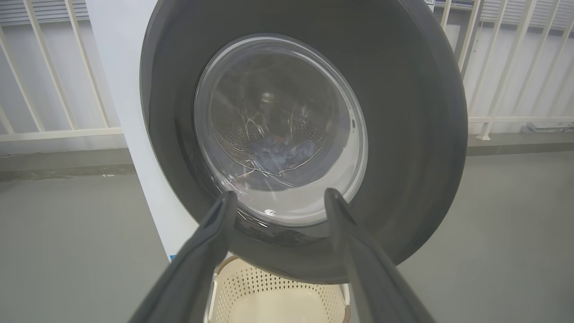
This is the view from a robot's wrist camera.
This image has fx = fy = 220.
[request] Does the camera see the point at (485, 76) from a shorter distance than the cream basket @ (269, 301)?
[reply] Nope.
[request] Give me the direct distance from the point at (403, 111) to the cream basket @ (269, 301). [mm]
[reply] 564
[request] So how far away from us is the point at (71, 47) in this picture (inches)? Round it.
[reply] 34
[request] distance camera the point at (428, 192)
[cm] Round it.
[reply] 23
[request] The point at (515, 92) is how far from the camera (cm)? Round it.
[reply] 128
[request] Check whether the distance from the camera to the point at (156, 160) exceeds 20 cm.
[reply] Yep.
